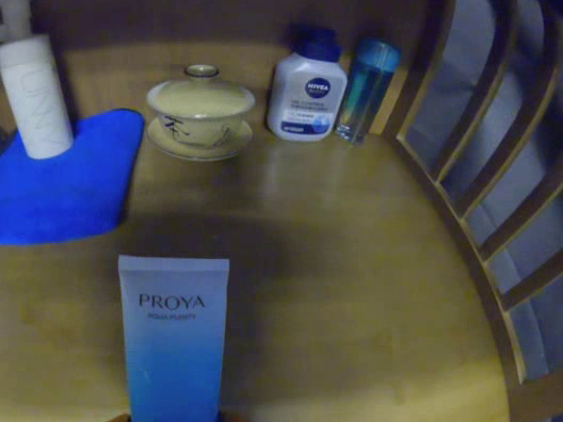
> What's the camera's distance to point (223,176)?
I'd estimate 10.1 in.
> In terms of depth, which comes first from the camera: the white lotion bottle located at (306,91) or the blue tube located at (173,362)?
Pretty sure it's the blue tube.
> How far does point (238,161) sit from the blue tube located at (173,362)?
I get 7.9 in.
> Could you estimate how far the slim teal bottle located at (366,91) is from the camera?
The depth is 11.5 in.
> how far is the white pump bottle located at (33,86) from the slim teal bottle located at (366,91) in real life
Roughly 10.7 in.
> What is the depth value of point (360,289)?
Somewhere near 8.5 in.
